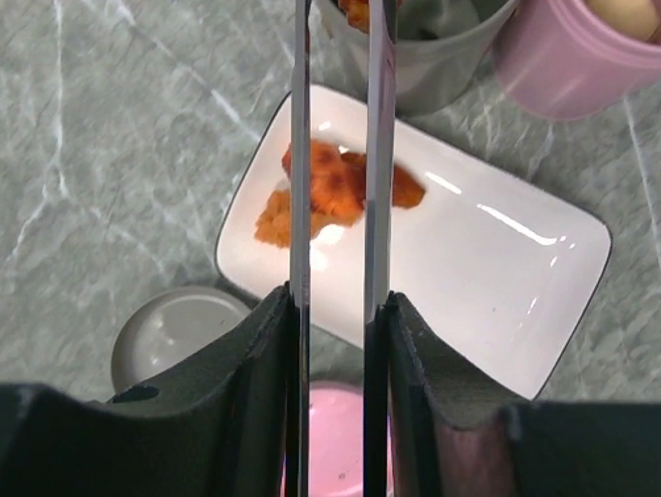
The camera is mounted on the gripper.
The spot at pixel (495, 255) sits 0.367 m from the camera.
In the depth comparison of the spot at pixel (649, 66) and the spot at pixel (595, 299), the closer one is the spot at pixel (649, 66).
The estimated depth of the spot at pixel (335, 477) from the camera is 0.397 m.
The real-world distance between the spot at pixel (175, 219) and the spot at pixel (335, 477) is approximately 0.233 m.
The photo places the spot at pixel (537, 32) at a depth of 0.262 m.
